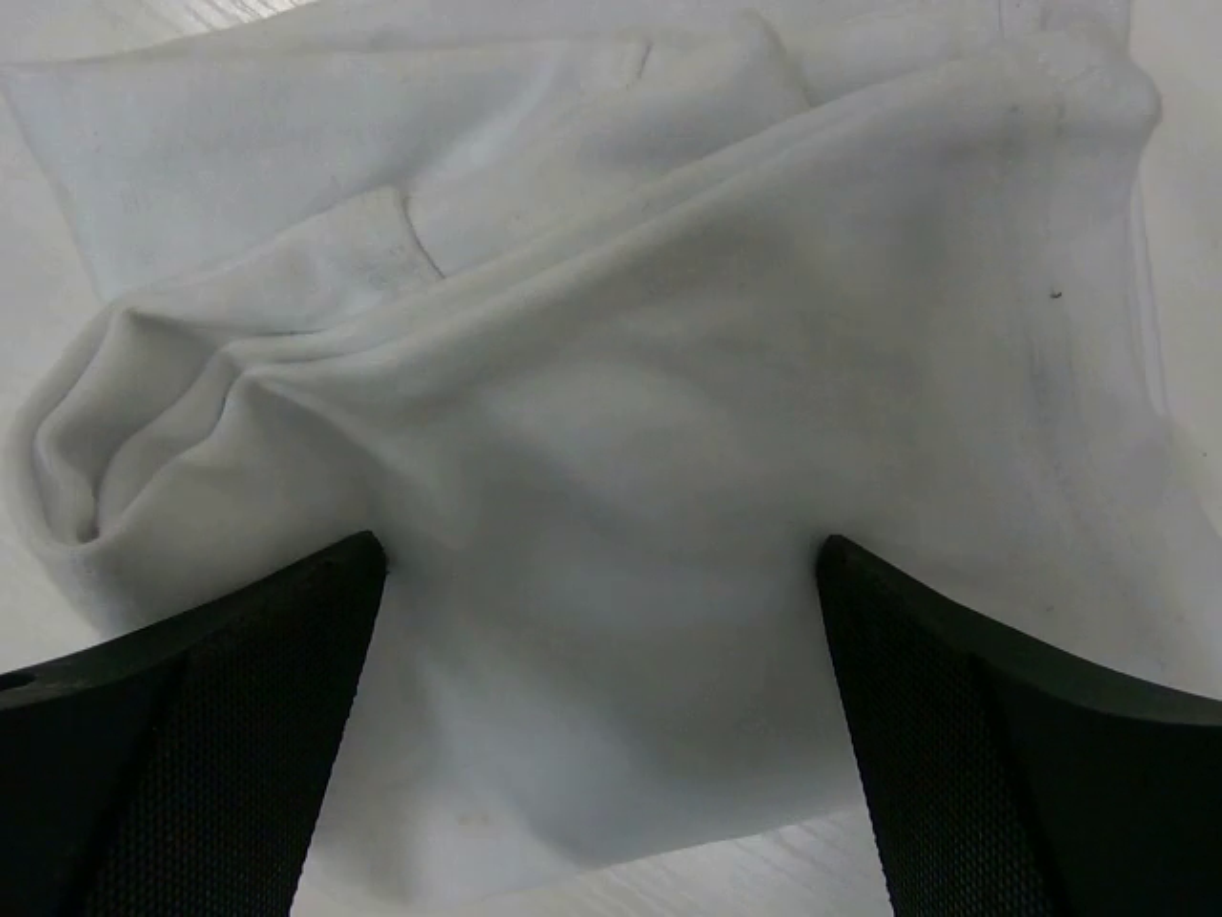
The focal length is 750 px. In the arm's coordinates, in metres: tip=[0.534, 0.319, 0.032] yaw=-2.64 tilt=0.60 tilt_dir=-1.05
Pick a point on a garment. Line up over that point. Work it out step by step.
Garment: at (631, 383)
Spot straight below the gripper: (598, 549)
Offset right in the picture ≈ 0.006 m
Offset up in the picture ≈ 0.034 m
Picture right, in the arm's axes = (cos(yaw), sin(yaw)) = (cos(-2.64), sin(-2.64)) = (-0.877, -0.481)
Picture up, in the arm's axes = (-sin(yaw), cos(yaw)) = (0.481, -0.877)
Move = offset right · picture right + offset up · picture up = 0.006 · (-0.877, -0.481) + 0.034 · (0.481, -0.877) = (0.011, -0.033) m
New position = tip + move = (0.534, 0.319) + (0.011, -0.033) = (0.545, 0.286) m
Length of the move = √(0.011² + (-0.033)²) = 0.035 m
Lined up already (within 0.02 m)? 0.035 ≥ 0.02, so no
